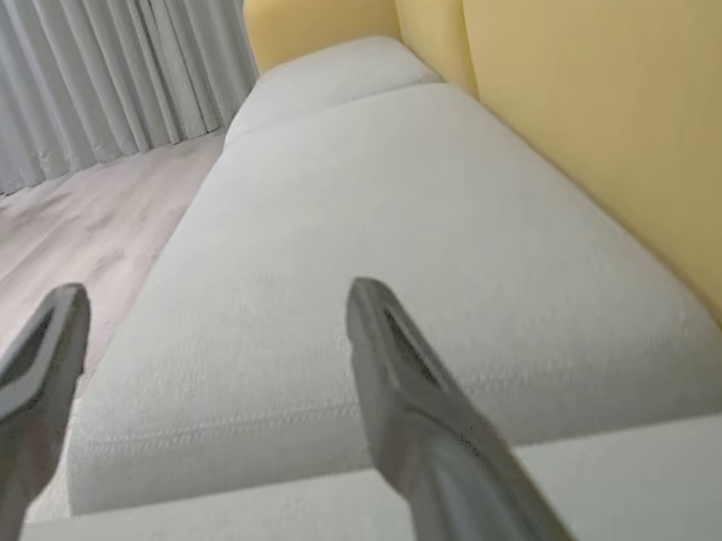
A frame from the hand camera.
Which lies at a shorter distance from the camera: pixel (580, 79) or pixel (50, 179)? Tell me briefly. Looking at pixel (580, 79) and pixel (50, 179), the camera sits closer to pixel (580, 79).
Which lies at a shorter distance from the camera: pixel (21, 256) or pixel (568, 426)? Tell me briefly. Looking at pixel (21, 256) and pixel (568, 426), the camera sits closer to pixel (568, 426).
Which lies at a shorter distance from the camera: pixel (487, 64) or pixel (263, 212)? Tell me briefly. Looking at pixel (487, 64) and pixel (263, 212), the camera sits closer to pixel (263, 212).
Give the depth of pixel (281, 218) relative to the camera. Tell me briefly. Relative to the camera, pixel (281, 218) sits at a depth of 0.824 metres.
